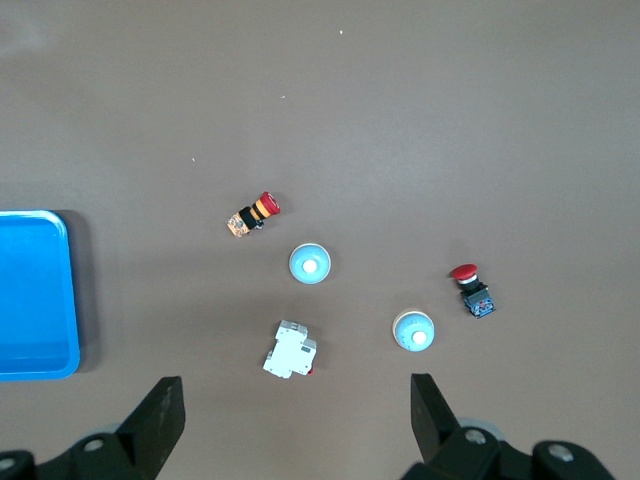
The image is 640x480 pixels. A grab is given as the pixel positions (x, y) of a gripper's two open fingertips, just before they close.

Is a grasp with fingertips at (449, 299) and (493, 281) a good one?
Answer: Yes

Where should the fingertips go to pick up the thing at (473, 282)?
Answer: [[454, 296], [487, 281]]

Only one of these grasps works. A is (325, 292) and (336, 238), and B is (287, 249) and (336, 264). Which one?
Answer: B

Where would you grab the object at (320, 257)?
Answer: [[284, 256], [335, 267]]

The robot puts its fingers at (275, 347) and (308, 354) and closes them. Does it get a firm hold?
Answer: No

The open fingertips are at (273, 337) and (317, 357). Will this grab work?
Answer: Yes

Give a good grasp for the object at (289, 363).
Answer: [[269, 338], [319, 357]]

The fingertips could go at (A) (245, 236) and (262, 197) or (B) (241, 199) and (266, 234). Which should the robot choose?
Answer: B

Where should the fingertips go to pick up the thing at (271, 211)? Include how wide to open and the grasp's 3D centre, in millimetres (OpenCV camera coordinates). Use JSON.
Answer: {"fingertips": [[244, 200], [267, 230]], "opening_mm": 57, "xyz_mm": [-102, -39, 592]}

